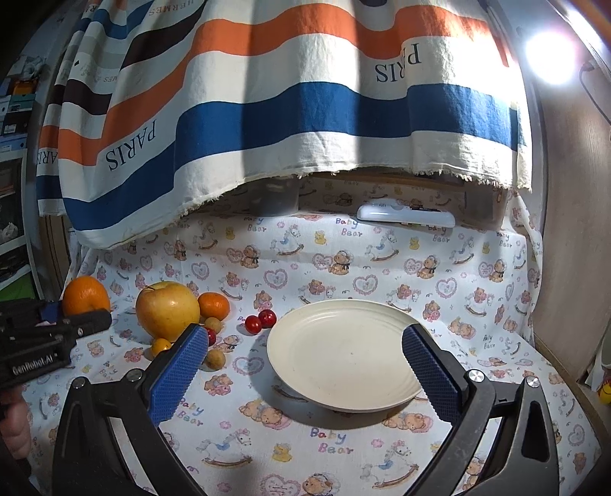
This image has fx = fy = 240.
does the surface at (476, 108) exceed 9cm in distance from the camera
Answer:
yep
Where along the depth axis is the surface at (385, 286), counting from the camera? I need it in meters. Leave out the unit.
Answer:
0.323
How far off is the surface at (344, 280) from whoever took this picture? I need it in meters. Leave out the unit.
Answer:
0.329
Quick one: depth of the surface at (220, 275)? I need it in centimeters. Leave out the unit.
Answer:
35.5
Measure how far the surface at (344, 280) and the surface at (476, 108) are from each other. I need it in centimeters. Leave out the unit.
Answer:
29.3
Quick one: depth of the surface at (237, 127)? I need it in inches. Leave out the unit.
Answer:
9.7
